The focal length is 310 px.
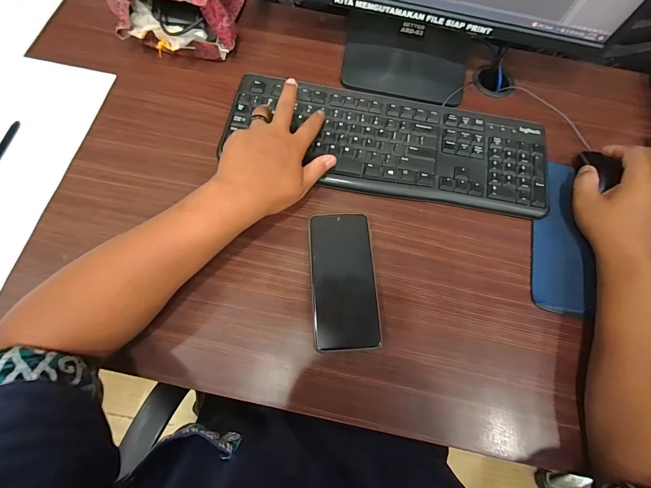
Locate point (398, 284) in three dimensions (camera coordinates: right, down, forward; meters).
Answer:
(0.090, 0.050, 0.383)

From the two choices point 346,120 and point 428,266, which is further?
point 346,120

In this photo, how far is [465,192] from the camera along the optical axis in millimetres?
405

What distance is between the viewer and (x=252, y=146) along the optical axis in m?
0.33

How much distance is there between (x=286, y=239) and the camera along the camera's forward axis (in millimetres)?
390

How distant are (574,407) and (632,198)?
24.4 cm

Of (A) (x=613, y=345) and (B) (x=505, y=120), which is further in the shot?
(B) (x=505, y=120)

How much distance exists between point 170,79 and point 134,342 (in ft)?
1.26

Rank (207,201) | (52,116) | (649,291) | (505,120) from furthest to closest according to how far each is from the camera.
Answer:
(52,116)
(505,120)
(649,291)
(207,201)

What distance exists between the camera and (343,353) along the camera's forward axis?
34.9 cm

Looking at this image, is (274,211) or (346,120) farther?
(346,120)

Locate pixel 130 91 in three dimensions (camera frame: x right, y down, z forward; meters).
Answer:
(-0.287, -0.225, 0.454)

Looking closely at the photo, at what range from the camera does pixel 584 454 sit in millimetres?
323

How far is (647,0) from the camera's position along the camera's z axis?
0.35 m

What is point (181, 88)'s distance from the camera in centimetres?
47.1

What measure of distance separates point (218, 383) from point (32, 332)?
0.17m

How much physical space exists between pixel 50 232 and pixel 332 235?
1.131 ft

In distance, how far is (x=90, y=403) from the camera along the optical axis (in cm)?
25.6

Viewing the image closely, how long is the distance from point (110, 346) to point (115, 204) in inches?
7.89

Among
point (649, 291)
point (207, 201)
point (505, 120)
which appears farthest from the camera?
point (505, 120)

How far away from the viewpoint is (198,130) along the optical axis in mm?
452

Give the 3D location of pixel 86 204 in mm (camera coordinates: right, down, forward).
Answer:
(-302, -50, 390)

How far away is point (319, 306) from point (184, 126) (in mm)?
328
